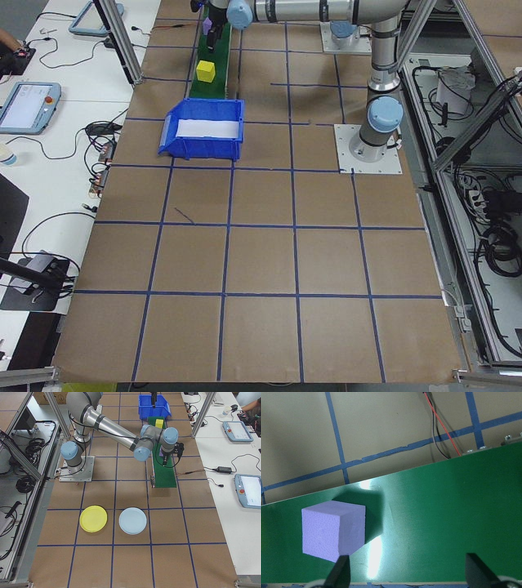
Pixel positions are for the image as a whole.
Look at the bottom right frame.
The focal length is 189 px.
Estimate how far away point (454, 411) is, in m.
0.282
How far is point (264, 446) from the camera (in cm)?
43.5
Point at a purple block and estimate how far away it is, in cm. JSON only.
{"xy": [332, 531], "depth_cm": 23.1}
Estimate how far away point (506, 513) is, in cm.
20.8
